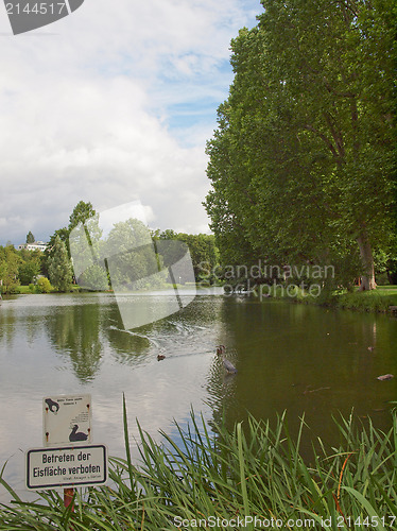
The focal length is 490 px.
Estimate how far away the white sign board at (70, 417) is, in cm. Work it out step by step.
Edge pixels: (66, 395), (66, 445)
Physical size ≈ 28.7 cm
Size in the image = 445 − 395 = 50 px
Depth = focal length × physical size / size in the image = 490 × 28.7 / 50 = 281.3 cm
